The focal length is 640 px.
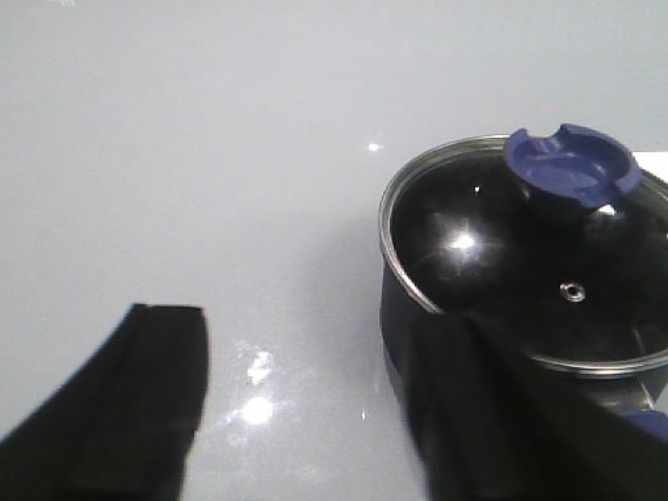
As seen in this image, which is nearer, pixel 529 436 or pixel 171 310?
pixel 529 436

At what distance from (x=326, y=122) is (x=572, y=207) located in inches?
12.15

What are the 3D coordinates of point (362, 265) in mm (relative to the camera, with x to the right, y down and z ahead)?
(20, 10, 448)

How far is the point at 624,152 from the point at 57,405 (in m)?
0.293

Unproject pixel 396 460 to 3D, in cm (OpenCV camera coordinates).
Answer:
(3.3, 11.0, 35.1)

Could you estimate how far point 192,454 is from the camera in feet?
1.148

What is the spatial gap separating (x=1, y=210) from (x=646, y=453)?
499 mm

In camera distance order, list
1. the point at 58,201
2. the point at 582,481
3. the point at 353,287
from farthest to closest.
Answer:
1. the point at 58,201
2. the point at 353,287
3. the point at 582,481

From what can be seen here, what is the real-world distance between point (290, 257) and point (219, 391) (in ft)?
0.370

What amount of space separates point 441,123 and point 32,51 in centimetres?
43.0

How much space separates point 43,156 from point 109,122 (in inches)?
2.60

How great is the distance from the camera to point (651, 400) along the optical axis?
0.959ft

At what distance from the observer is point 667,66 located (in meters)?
0.645

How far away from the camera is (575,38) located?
686mm

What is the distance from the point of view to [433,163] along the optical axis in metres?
0.387

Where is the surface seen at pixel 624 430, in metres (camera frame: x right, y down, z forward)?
(0.035, 0.022, 0.083)

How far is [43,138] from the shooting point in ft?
1.796

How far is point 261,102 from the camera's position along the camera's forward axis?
1.939 feet

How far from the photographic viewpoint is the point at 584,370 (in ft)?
0.920

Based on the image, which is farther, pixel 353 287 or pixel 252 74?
pixel 252 74

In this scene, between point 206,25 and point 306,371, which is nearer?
point 306,371

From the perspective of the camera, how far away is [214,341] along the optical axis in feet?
1.319

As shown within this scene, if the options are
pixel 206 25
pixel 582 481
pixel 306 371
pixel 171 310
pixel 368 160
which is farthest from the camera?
pixel 206 25
